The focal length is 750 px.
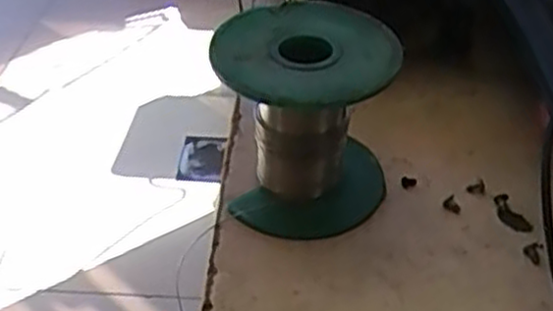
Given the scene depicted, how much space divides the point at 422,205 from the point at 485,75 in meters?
0.10

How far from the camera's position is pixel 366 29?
0.28 m

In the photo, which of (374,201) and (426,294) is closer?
(426,294)

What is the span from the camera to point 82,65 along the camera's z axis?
1.55m

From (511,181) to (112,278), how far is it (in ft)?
3.18

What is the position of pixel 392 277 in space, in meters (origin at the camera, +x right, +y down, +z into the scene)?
(0.043, 0.045, 0.274)

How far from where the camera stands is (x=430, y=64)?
370 mm

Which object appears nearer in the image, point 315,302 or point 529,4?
point 315,302

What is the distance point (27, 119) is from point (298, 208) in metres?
1.24

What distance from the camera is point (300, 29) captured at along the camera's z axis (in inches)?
11.04

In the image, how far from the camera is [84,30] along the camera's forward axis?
62.41 inches

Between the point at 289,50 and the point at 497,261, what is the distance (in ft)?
0.37

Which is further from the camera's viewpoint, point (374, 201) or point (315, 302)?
point (374, 201)

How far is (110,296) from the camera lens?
1172 millimetres

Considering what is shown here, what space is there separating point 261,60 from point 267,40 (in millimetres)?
11

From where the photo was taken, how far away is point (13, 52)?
1552mm

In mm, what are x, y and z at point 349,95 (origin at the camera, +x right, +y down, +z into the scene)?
(24, -20, 250)

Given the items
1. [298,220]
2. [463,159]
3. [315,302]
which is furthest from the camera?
[463,159]

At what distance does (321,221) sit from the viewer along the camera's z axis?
0.29 meters

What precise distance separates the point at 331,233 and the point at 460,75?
4.90 inches

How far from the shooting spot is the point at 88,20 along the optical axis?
1602 millimetres

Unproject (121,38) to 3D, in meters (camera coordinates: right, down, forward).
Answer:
(-0.335, -0.252, 1.626)

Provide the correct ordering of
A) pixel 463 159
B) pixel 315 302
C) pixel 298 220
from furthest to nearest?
pixel 463 159
pixel 298 220
pixel 315 302
